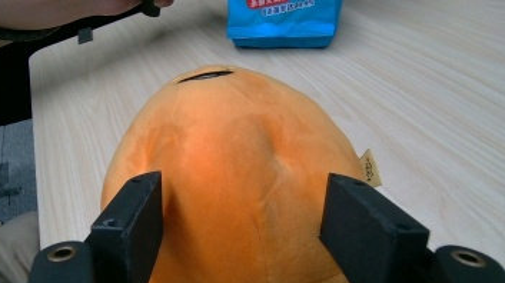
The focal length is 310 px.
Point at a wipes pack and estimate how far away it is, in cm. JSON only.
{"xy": [269, 23], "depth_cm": 31.8}
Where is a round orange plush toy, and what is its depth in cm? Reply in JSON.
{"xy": [243, 143], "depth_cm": 9.9}
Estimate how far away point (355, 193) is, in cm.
8.3
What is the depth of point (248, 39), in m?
0.333
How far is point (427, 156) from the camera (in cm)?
21.6
